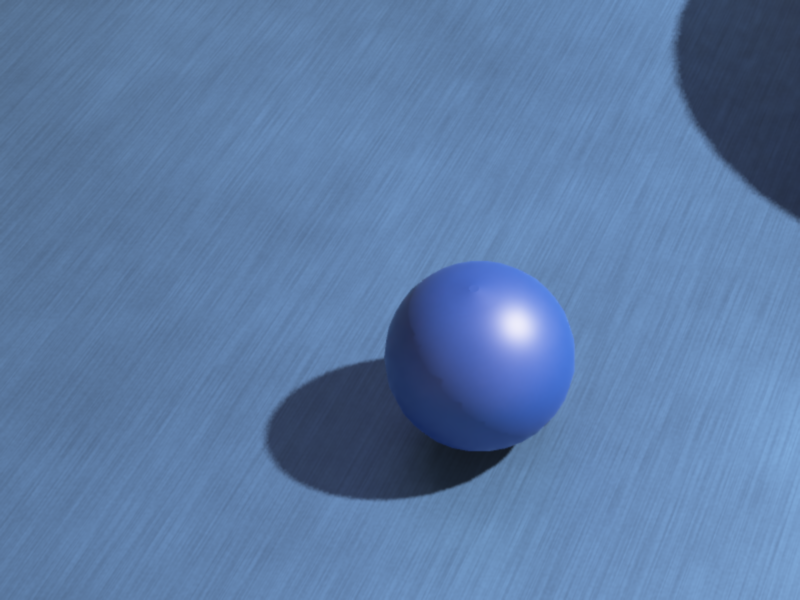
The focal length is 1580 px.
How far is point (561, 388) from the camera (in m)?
0.322
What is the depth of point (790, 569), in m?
0.311
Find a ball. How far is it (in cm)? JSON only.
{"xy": [479, 356], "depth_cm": 31.1}
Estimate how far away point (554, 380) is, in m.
0.319
